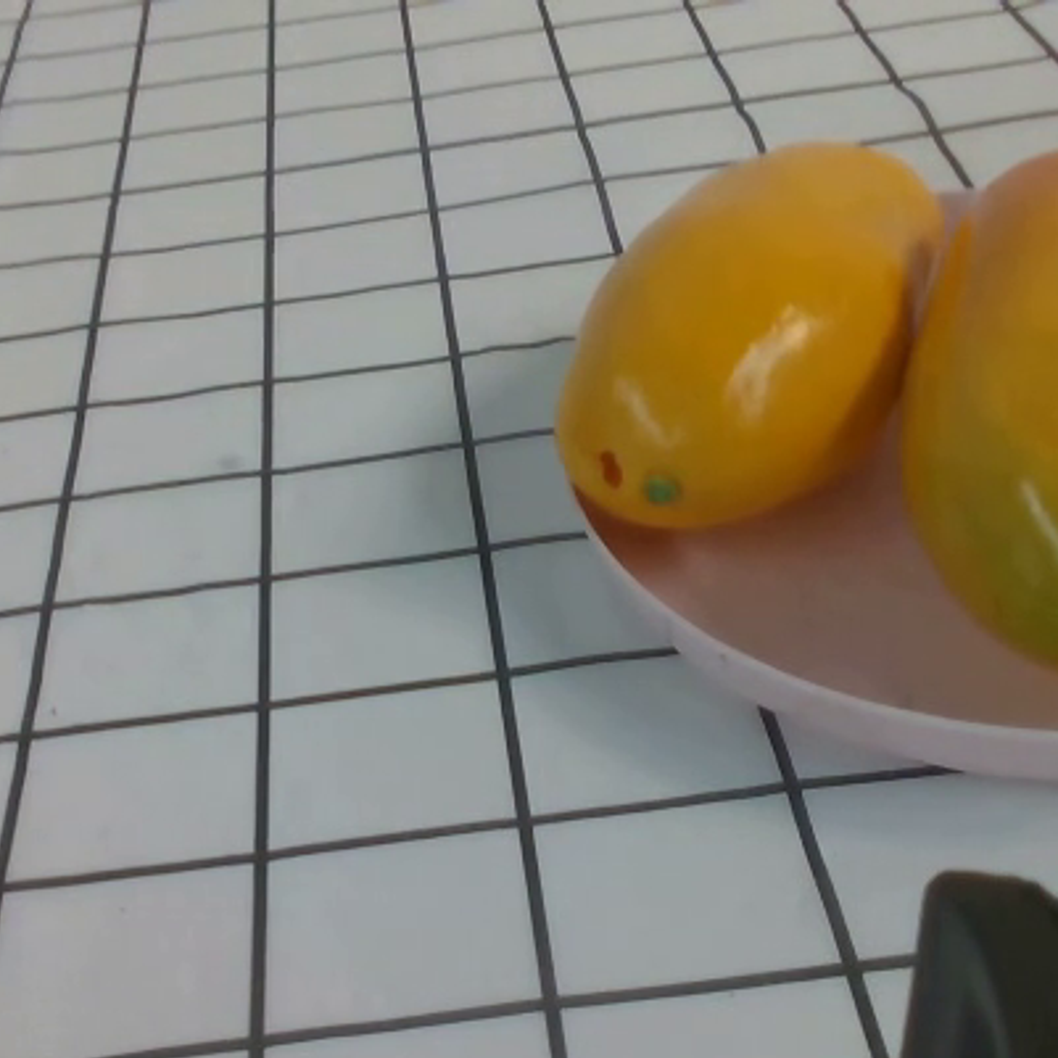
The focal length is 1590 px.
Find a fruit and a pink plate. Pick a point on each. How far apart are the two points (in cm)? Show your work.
Fruit: pixel (740, 357), depth ≈ 29.7 cm
Pink plate: pixel (811, 608), depth ≈ 31.7 cm
Difference in the image plane ≈ 4.9 cm
Depth difference = 31.7 - 29.7 = 2.0 cm
Total distance = √(difference in the image plane² + depth difference²) = √(4.9² + 2.0²) = 5.3 cm
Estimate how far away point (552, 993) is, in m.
0.261
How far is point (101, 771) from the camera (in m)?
0.314
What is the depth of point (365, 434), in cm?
38.7
